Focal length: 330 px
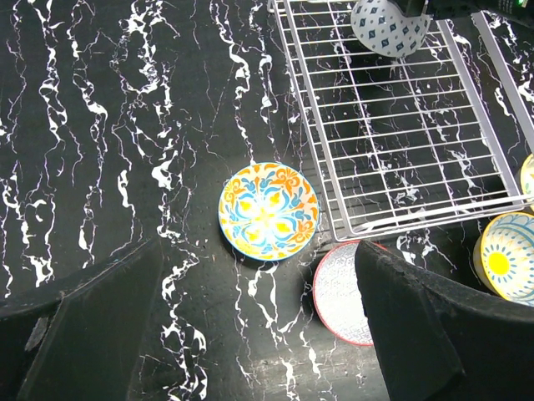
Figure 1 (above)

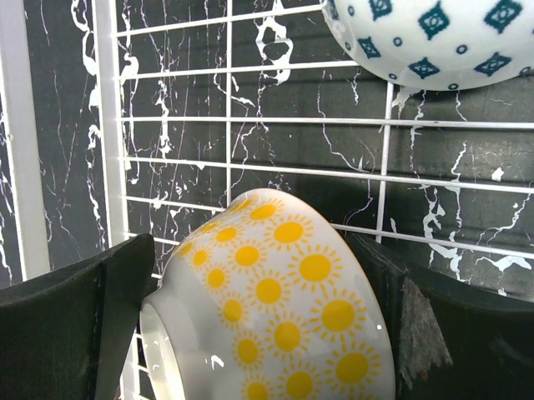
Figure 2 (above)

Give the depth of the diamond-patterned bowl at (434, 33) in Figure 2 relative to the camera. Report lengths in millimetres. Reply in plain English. Judging by eye, the diamond-patterned bowl at (434, 33) in Figure 2 is 107 millimeters from the camera.
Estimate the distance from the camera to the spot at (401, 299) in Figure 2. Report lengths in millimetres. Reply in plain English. Looking through the camera, the spot at (401, 299) in Figure 2 is about 93 millimeters away.
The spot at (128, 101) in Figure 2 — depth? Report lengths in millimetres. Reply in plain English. In camera coordinates, the spot at (128, 101) in Figure 2 has a depth of 270 millimeters.
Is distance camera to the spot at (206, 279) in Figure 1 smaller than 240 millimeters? No.
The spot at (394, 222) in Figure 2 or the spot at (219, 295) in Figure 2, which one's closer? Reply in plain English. Looking at the spot at (219, 295) in Figure 2 and the spot at (394, 222) in Figure 2, what sits nearer the lens is the spot at (219, 295) in Figure 2.
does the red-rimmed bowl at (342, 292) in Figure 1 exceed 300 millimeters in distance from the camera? Yes.
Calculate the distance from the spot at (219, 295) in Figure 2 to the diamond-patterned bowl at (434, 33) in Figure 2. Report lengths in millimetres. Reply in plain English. The vector from the spot at (219, 295) in Figure 2 to the diamond-patterned bowl at (434, 33) in Figure 2 has a length of 110 millimeters.
